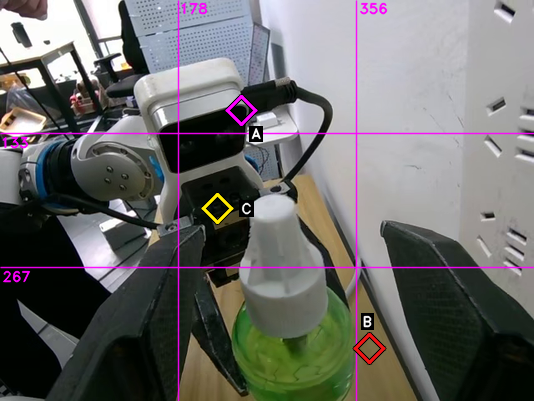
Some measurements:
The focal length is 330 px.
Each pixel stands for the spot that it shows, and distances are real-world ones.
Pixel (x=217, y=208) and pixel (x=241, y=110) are 4.9 centimeters apart.
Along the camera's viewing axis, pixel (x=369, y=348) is 34.6 centimeters out.
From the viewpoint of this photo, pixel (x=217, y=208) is 16.2 centimeters away.
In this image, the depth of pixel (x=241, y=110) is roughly 14.2 centimeters.
